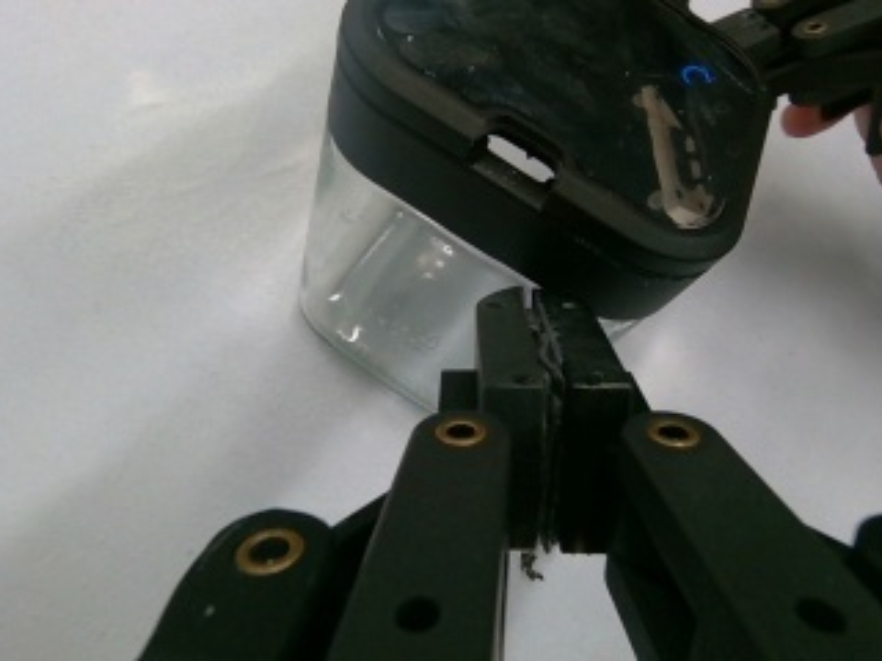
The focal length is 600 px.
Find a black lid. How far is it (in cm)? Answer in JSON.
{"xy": [604, 84], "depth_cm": 10.4}
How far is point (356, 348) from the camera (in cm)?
15.3
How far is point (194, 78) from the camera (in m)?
0.191
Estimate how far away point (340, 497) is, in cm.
14.2
